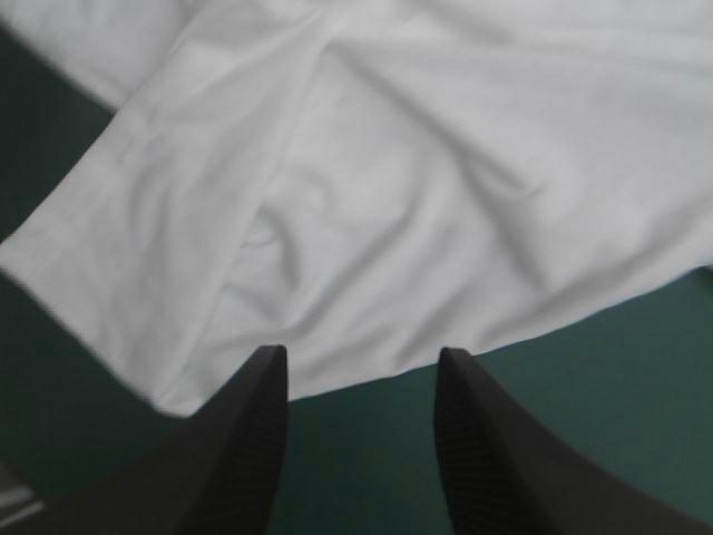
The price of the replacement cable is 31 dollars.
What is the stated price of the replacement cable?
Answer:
31 dollars
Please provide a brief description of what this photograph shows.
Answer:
A wrinkled piece of pale fabric lies on a dark surface, with two dark gripper fingers visible at the bottom edge of the view.
Please report the distance between the lens and the T-shirt at (425, 188).
Answer:
I'd estimate 27.1 centimetres.
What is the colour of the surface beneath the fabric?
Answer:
The surface is dark green.
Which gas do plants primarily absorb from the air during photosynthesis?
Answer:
Carbon dioxide
